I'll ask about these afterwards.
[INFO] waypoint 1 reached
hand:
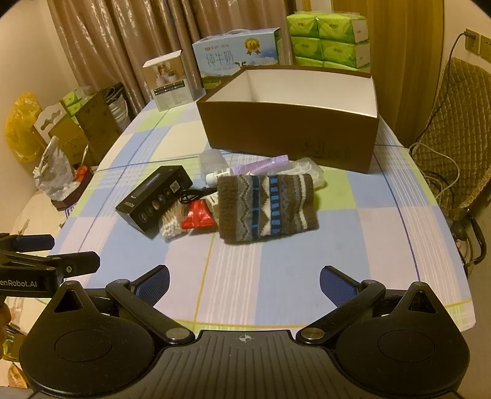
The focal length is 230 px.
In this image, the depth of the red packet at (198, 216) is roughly 34.4 cm.
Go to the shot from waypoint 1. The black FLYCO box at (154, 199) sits 35.7 cm from the camera.
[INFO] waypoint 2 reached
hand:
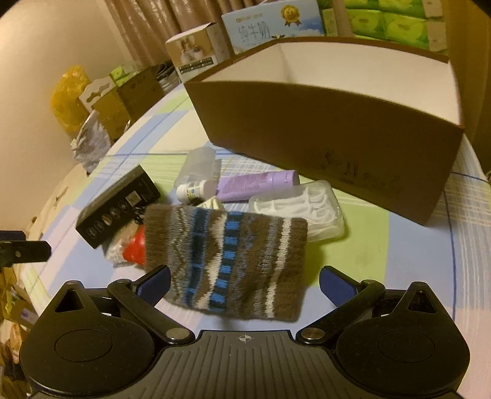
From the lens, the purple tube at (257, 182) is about 25.5 cm away.
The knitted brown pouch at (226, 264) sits 18.3 cm from the camera.
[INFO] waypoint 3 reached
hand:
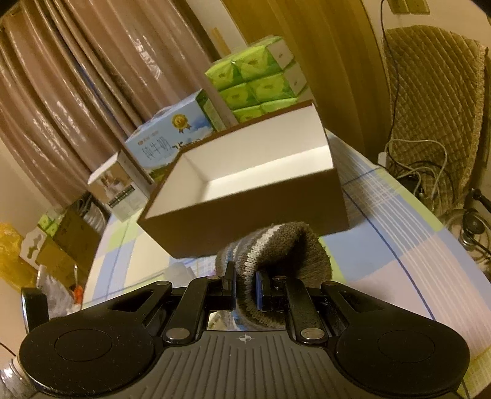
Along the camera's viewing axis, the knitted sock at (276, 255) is 11.7 cm out.
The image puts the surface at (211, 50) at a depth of 119.8 cm.
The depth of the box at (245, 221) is 33.3 cm.
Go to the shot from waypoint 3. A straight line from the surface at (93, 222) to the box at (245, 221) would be 153.0 cm long.
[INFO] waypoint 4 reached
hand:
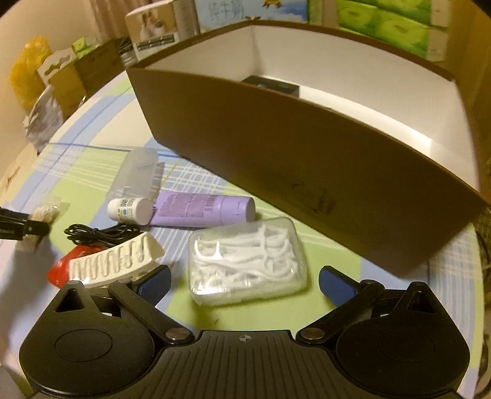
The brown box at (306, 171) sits 15.3 cm from the camera.
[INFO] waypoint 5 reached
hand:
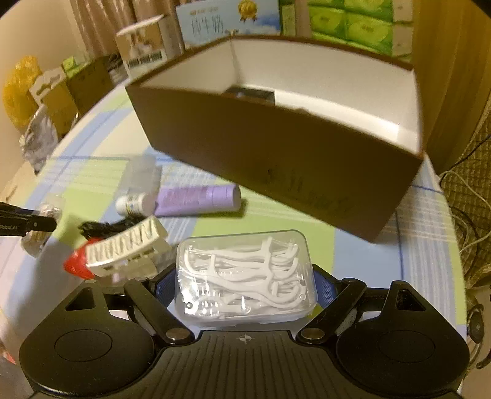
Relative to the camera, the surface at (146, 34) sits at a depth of 41.4 cm.
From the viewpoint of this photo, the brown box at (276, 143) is 18.6 cm away.
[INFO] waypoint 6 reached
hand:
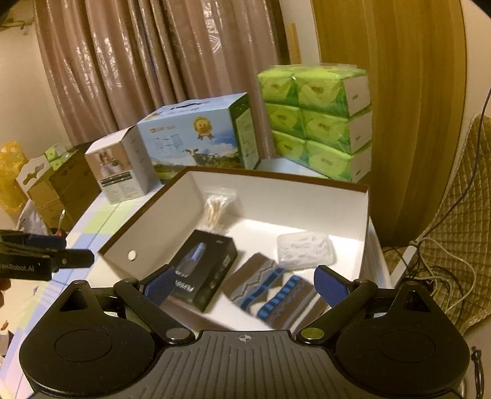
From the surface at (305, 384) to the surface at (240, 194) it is 39.4 cm.
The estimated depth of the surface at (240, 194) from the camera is 42.5 cm.
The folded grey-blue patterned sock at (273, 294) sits 30.4 cm from the camera.
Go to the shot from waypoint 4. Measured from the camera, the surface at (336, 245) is 19.1 cm away.
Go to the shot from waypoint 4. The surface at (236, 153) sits 19.4 cm from the camera.
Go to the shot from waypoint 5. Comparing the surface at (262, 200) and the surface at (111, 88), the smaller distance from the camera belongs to the surface at (262, 200).
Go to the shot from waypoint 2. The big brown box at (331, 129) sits 18.7 cm from the camera.
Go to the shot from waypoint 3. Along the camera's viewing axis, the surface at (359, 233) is 30.3 cm out.
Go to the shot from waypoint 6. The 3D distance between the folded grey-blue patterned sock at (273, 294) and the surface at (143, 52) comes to 147.4 cm.
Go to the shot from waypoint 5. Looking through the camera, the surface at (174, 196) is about 25.9 cm away.
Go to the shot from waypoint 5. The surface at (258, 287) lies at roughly 11.3 cm from the camera.
